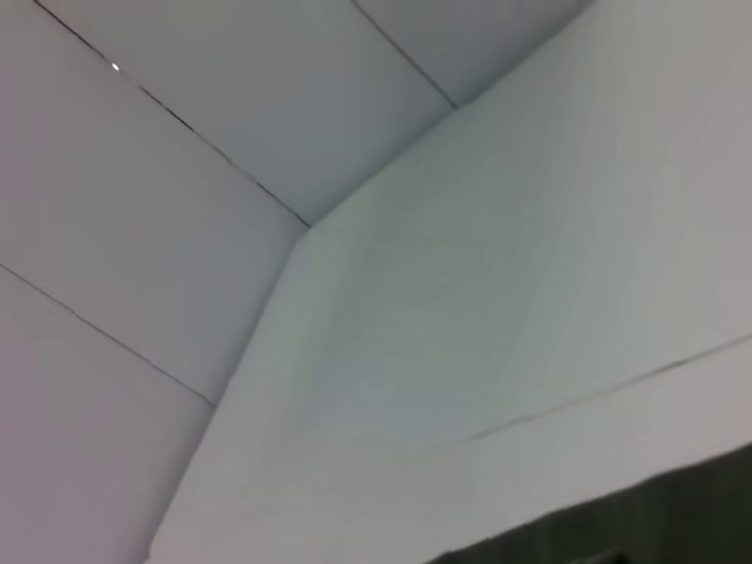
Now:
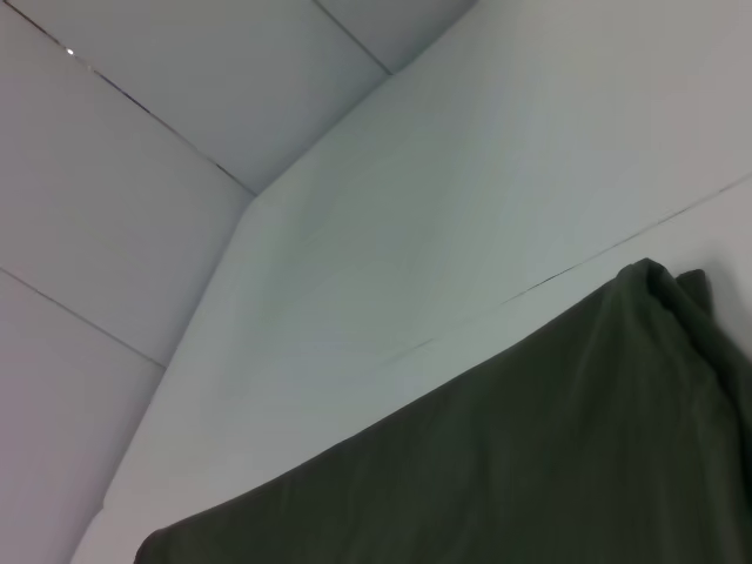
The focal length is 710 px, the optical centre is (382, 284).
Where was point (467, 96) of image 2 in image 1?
[551, 137]
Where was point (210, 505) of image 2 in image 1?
out of view
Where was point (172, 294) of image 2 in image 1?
[222, 327]
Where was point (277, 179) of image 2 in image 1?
[332, 210]
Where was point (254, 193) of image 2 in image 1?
[308, 224]
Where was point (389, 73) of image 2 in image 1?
[455, 107]
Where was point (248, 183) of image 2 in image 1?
[302, 214]
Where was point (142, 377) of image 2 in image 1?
[191, 414]
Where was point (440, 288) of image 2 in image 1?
[537, 354]
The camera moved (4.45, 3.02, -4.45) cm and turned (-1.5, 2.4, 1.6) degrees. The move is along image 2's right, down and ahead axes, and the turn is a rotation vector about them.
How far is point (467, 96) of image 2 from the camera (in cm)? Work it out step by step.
Match in image 1: (551, 137)
Lens distortion: small
With the camera's turn undone = (551, 137) rotated by (1.5, -2.4, -1.6) degrees = (516, 115)
Parallax in x = 516 - 467 = 49 px
Pixels from centre = 516 - 382 = 134 px
Depth = (focal length × move right - pixels from centre × move ahead) / parallax = (710 × 4.45 - 134 × (-4.45)) / 49 = (3159.5 - (-596.3)) / 49 = 3755.8 / 49 = 76.6 cm
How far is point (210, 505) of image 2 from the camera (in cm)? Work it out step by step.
Match in image 1: out of view, so can't triangulate
Depth by eye ≈ 65.0 cm
